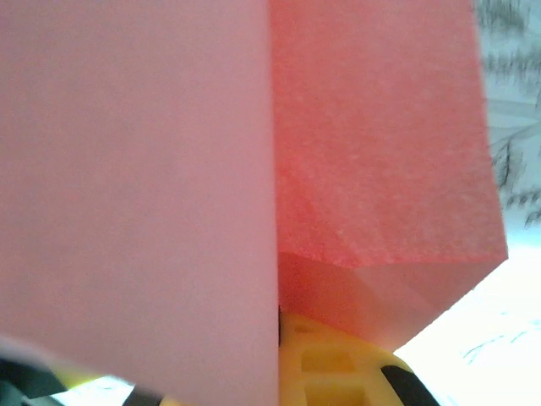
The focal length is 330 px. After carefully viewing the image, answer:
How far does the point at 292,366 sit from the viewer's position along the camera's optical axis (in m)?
0.062

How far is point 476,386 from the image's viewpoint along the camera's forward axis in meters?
0.122

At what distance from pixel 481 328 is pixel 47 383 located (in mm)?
173

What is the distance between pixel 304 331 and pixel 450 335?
76 millimetres

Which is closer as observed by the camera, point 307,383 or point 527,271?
point 307,383

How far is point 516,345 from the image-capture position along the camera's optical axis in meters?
0.111

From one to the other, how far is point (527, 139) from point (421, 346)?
0.272ft

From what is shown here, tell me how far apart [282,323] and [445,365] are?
0.276ft

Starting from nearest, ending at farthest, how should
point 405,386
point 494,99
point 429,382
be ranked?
point 405,386
point 494,99
point 429,382

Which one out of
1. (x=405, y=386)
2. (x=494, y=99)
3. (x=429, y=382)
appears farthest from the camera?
(x=429, y=382)

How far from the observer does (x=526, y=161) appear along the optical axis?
0.317ft

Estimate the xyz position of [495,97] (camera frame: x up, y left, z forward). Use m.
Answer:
(0.031, -0.065, 0.096)

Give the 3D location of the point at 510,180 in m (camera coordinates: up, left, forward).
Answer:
(0.007, -0.072, 0.099)

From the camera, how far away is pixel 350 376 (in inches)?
2.33

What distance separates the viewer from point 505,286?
0.108m

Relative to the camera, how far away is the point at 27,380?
13.3 centimetres

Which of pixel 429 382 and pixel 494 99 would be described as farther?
pixel 429 382

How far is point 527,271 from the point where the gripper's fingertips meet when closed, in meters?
0.082

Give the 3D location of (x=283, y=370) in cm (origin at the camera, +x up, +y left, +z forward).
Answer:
(-3.2, -0.2, 6.3)

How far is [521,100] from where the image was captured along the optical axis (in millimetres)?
93

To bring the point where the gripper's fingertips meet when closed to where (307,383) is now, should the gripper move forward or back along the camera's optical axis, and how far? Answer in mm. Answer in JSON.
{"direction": "back", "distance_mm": 36}

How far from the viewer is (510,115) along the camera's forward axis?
0.095 metres

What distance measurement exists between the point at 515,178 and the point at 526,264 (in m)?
0.028

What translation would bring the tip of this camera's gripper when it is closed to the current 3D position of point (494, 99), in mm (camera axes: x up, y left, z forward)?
(66, -64, 3)

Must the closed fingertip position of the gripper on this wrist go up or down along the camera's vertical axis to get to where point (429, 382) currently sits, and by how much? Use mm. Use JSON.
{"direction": "down", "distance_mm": 36}

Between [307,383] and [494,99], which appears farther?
[494,99]
